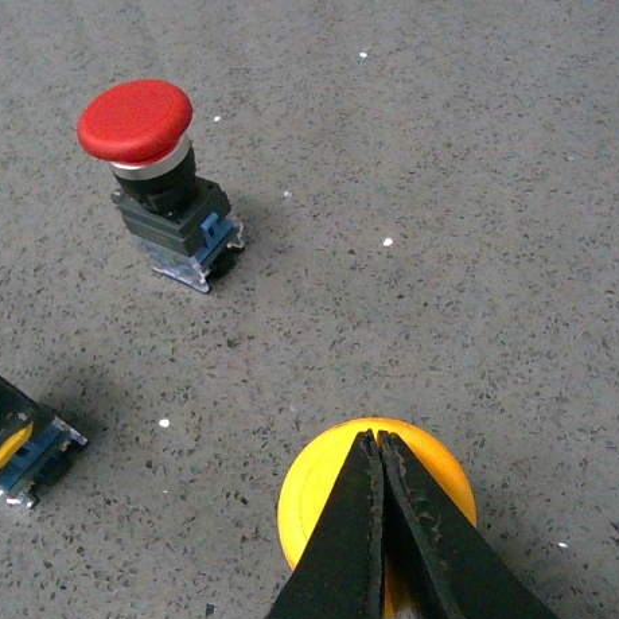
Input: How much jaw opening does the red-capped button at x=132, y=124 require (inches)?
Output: 1.5 inches
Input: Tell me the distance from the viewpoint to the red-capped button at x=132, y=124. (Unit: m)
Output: 0.178 meters
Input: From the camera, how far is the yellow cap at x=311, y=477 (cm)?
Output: 10.7 centimeters
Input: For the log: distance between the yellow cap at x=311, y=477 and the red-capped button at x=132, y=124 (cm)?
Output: 13.5 centimeters
